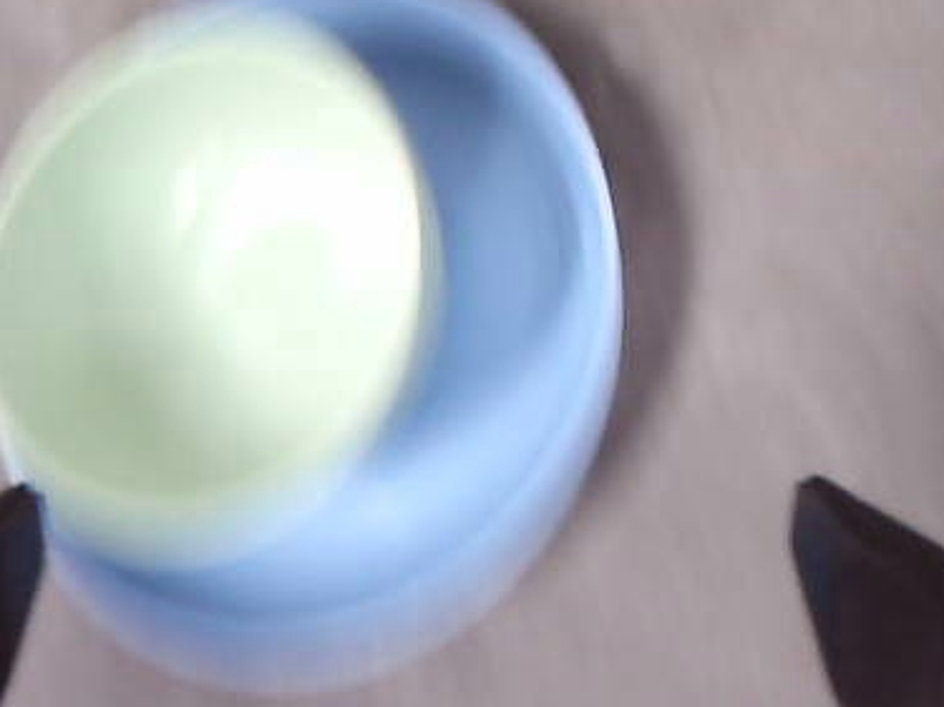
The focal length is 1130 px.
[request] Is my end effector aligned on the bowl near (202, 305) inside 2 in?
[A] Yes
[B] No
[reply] [B] No
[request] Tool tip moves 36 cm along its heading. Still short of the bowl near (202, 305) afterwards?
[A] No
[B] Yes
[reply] [A] No
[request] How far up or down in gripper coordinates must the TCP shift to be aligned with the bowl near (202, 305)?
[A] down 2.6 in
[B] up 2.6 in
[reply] [A] down 2.6 in
